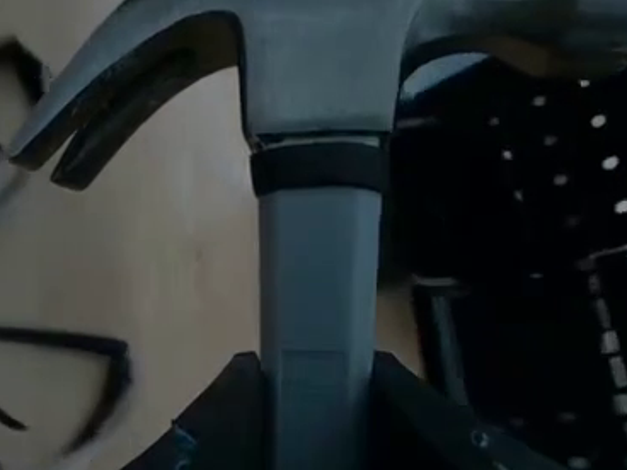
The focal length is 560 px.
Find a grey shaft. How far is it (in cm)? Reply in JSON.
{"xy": [319, 222], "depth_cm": 8.8}
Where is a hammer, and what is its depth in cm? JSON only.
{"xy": [327, 34], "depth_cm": 8.7}
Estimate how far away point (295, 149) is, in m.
0.088
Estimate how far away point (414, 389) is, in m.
0.088
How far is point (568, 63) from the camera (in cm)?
9.7
